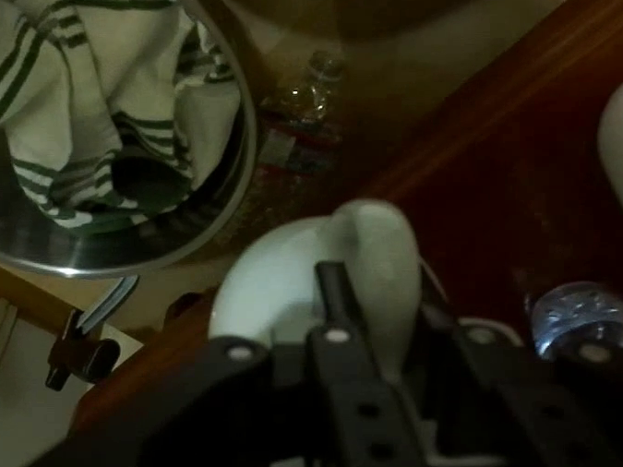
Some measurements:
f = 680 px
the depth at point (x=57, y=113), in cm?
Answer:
41.7cm.
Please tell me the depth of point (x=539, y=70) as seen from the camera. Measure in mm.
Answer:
373mm.
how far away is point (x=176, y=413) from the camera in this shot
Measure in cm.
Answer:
10.1cm.
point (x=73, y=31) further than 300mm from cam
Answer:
Yep.
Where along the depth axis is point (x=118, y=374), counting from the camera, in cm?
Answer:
57.9cm.
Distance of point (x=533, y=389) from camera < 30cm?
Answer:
Yep.
